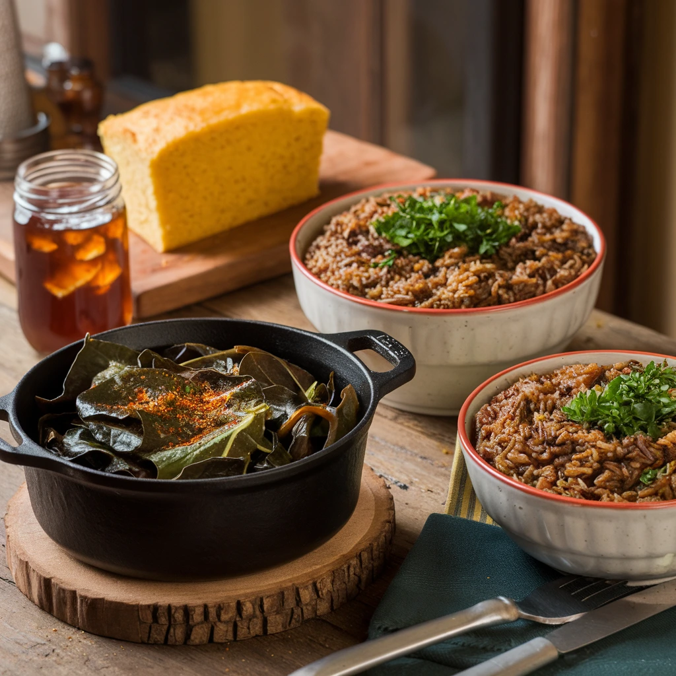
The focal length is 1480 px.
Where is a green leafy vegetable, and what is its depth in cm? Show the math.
Position in the image: (189, 412)
Endpoints: (43, 406), (354, 412)
Span in the image = sqrt((354 - 43)^2 + (412 - 406)^2) = 311 px
True span ≈ 18.1 cm
Distance from the camera = focal length * true span / span in the image = 1480 * 18.1 / 311 = 86.1 cm
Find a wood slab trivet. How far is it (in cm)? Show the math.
Position in the image: (202, 599)
Endpoints: (24, 593), (381, 569)
Span in the image = sqrt((381 - 24)^2 + (593 - 569)^2) = 358 px
True span ≈ 20.2 cm
Distance from the camera = focal length * true span / span in the image = 1480 * 20.2 / 358 = 83.5 cm
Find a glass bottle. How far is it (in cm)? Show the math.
Position in the image: (68, 247)
Endpoints: (68, 151), (71, 340)
Span in the image = sqrt((71 - 68)^2 + (340 - 151)^2) = 189 px
True span ≈ 13.8 cm
Distance from the camera = focal length * true span / span in the image = 1480 * 13.8 / 189 = 108.1 cm
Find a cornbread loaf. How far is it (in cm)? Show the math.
Position in the image: (214, 158)
Endpoints: (123, 181), (326, 127)
Span in the image = sqrt((326 - 123)^2 + (181 - 127)^2) = 210 px
True span ≈ 17.6 cm
Distance from the camera = focal length * true span / span in the image = 1480 * 17.6 / 210 = 124.0 cm
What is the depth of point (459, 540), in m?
0.884
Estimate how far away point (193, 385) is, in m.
0.884
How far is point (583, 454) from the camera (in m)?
0.826
